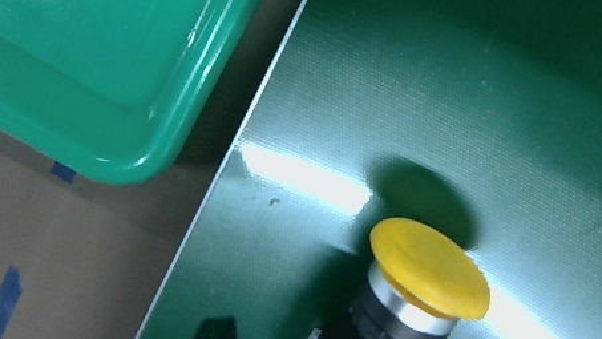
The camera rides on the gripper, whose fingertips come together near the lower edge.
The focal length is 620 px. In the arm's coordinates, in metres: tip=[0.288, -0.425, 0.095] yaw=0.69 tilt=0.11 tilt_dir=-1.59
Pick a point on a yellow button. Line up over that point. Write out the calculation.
Yellow button: pixel (420, 261)
Going straight down, the gripper lands at: (420, 313)
Offset right in the picture: about 0.000 m
Offset up in the picture: about 0.011 m
Picture right, in the arm's axes = (cos(yaw), sin(yaw)) = (cos(0.69), sin(0.69)) = (0.771, 0.637)
Picture up, in the arm's axes = (-sin(yaw), cos(yaw)) = (-0.637, 0.771)
Move = offset right * picture right + offset up * picture up = 0.000 * (0.771, 0.637) + 0.011 * (-0.637, 0.771) = (-0.007, 0.008) m
Goal = tip + move = (0.288, -0.425) + (-0.007, 0.008) = (0.281, -0.417) m
Distance to move = sqrt((-0.007)^2 + 0.008^2) = 0.011 m
Lined up before the move (within 0.02 m)? 0.011 < 0.02, so yes
